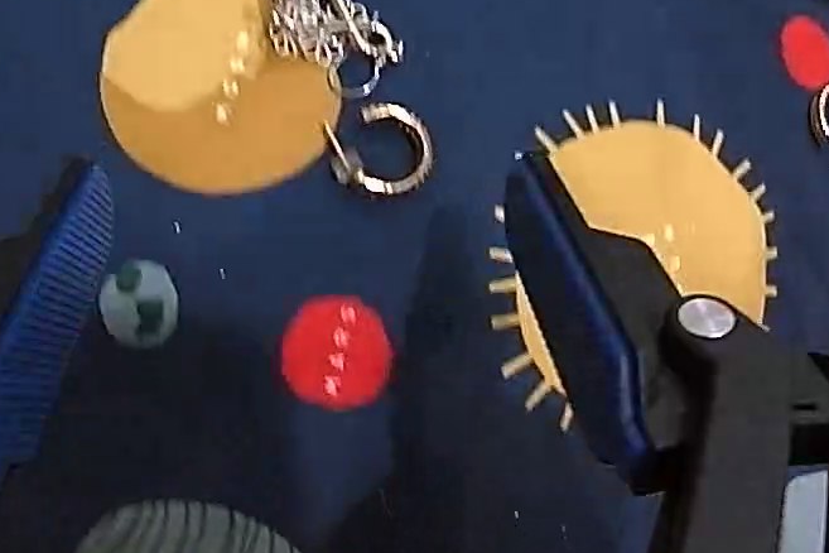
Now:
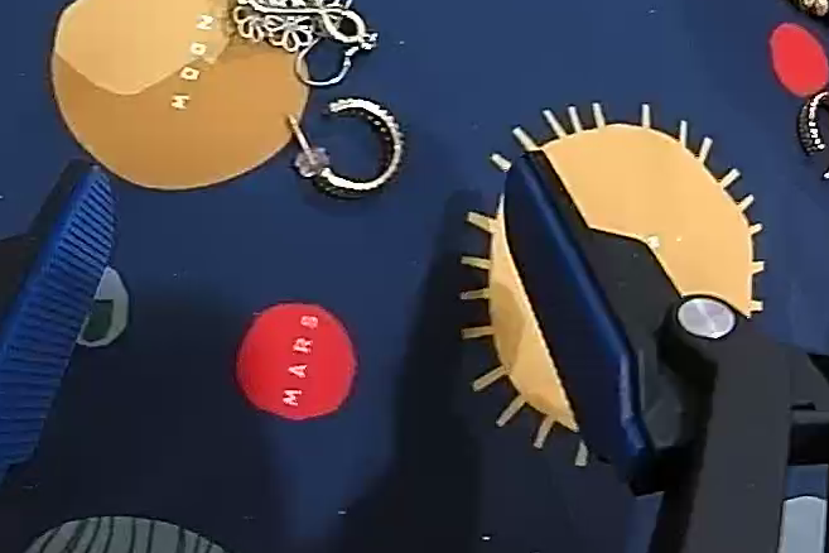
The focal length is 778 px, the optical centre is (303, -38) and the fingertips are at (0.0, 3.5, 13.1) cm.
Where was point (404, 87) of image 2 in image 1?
[431, 94]
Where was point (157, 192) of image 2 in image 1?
[202, 197]
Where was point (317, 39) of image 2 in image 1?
[348, 52]
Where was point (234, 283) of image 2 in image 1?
[275, 280]
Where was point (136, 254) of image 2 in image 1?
[182, 255]
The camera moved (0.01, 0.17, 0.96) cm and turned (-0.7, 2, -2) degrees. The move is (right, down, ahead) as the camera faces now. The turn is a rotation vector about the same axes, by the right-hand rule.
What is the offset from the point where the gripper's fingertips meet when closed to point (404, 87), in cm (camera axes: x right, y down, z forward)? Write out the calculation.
Same point in image 1: (431, 94)
Lens distortion: small
Corrected for the turn = (431, 94) rotated by (0.7, -2, 2) degrees = (399, 87)
Disparity in x = 399 - 404 = -5 px, too small to triangulate
Estimated depth ≈ 14.1 cm
Right of the camera = (x - centre x) * depth / focal length = (404 - 303) * 14.1 / 778 = 1.8 cm
Down from the camera = (y - centre y) * depth / focal length = (87 - (-38)) * 14.1 / 778 = 2.3 cm
From the fingertips = (right, down, depth) - fingertips = (1.8, 2.3, 14.1) - (0.0, 3.5, 13.1) = (1.8, -1.2, 1.0) cm
Would closing now pinch that exact spot? maybe
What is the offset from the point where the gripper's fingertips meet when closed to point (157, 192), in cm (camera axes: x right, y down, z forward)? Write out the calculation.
Same point in image 1: (202, 197)
Lens distortion: too large to triangulate
Estimated depth ≈ 12.4 cm
Right of the camera ≈ -2.4 cm
Down from the camera ≈ 3.8 cm
From the fingertips = (right, down, depth) - fingertips = (-2.4, 3.8, 12.4) - (0.0, 3.5, 13.1) = (-2.4, 0.3, -0.7) cm
Would closing now pinch that exact spot? maybe
